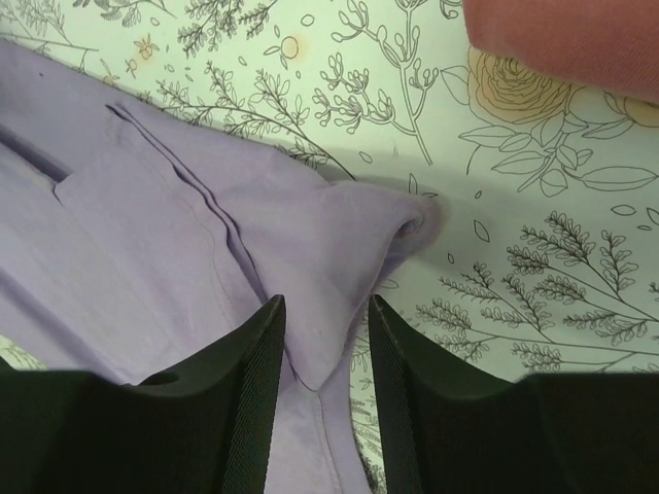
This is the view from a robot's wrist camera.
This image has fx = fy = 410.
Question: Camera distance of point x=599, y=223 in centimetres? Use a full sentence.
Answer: The estimated depth of point x=599, y=223 from the camera is 14.0 centimetres.

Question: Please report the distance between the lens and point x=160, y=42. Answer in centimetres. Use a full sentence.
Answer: From the look of it, point x=160, y=42 is 21.3 centimetres from the camera.

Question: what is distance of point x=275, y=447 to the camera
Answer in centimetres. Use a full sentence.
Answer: Point x=275, y=447 lies at roughly 27.7 centimetres from the camera.

